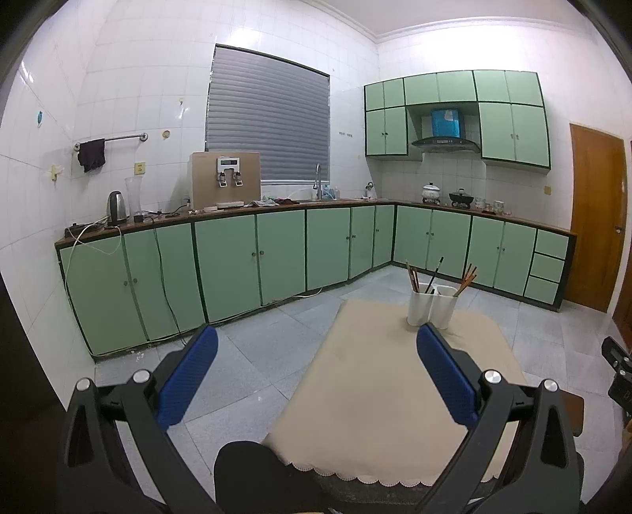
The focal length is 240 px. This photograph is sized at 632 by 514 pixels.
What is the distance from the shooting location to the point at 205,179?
4.881 ft

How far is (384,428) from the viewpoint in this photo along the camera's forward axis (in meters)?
0.366

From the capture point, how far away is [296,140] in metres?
2.262

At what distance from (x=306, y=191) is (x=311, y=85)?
4.116 ft

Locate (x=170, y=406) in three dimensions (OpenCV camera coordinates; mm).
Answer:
(-55, 54, 65)

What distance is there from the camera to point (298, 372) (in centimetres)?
119.0

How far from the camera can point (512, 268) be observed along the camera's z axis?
1.833m

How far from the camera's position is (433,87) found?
2.040 m

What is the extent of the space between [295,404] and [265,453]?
0.131 m

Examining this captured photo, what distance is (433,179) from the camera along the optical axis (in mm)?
2781

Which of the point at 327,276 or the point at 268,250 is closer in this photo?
the point at 268,250

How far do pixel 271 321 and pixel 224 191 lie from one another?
98.9 centimetres

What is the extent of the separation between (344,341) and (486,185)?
2.748 meters

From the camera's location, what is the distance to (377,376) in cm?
51.2

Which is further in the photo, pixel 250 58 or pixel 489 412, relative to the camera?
pixel 250 58

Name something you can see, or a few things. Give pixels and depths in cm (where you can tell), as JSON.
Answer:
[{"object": "kettle", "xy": [117, 208], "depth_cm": 116.1}, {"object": "water dispenser", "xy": [222, 174]}, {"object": "white two-compartment utensil holder", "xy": [437, 305], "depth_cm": 66.9}, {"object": "beige cloth", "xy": [387, 380], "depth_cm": 49.7}]

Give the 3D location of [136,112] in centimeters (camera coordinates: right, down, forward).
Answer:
(-137.7, -111.2, 119.7)

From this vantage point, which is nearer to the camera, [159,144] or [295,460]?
[295,460]
